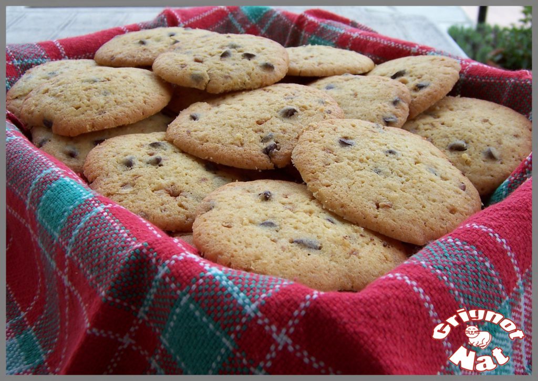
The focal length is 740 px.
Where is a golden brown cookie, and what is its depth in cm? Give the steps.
Pixel: (289, 237)
Edges: (197, 212), (397, 264)
Size in the image = √((397 - 197)² + (264 - 212)²) = 207 px
Physical size ≈ 7.5 cm
Distance = focal length · physical size / size in the image = 740 · 7.5 / 207 = 26.8 cm
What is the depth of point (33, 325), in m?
0.30
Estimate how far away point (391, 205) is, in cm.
27.8
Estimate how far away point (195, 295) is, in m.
0.23
